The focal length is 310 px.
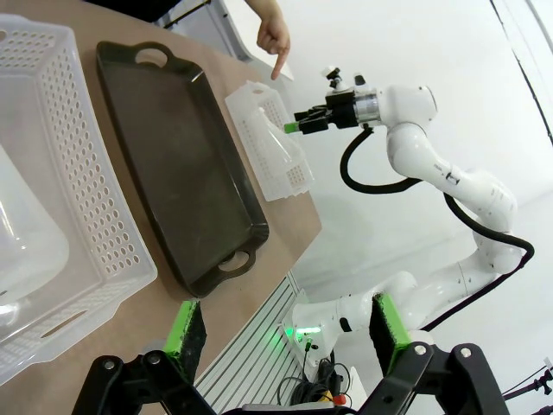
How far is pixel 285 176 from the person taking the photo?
0.719m

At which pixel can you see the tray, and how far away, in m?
[172,164], 0.461 m

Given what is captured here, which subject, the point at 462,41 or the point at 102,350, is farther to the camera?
the point at 462,41

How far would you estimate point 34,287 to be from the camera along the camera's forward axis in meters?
0.181

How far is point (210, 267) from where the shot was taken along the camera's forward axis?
1.535 ft

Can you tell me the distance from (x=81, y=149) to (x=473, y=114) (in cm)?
172.3

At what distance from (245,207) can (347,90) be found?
13.39 inches

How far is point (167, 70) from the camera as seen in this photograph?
521mm

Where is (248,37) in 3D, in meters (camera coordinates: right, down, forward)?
(-0.105, -0.662, 1.066)

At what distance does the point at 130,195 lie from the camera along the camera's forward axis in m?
0.373

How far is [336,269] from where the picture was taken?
1880 mm

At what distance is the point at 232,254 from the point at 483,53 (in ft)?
5.392

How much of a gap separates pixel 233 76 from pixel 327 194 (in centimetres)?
108.2

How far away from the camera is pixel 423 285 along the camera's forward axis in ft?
2.621

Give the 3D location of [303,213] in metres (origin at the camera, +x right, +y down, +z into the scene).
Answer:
(0.084, 0.005, 0.948)

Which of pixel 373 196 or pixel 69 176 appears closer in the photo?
pixel 69 176

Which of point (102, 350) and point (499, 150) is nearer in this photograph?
point (102, 350)

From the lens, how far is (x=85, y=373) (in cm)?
23.5
